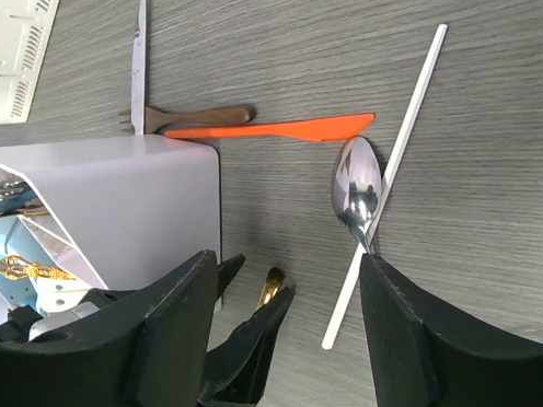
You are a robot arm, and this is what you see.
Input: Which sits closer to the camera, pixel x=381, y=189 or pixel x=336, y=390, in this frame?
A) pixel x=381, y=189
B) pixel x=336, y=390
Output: A) pixel x=381, y=189
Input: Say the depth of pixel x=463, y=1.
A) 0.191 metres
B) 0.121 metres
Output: A) 0.191 metres
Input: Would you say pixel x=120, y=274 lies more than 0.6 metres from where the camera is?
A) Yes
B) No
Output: B) No
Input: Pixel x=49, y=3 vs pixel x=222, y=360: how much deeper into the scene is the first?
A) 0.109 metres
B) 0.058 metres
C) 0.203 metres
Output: C) 0.203 metres
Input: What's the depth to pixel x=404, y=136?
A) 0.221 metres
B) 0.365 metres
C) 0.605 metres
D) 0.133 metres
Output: A) 0.221 metres
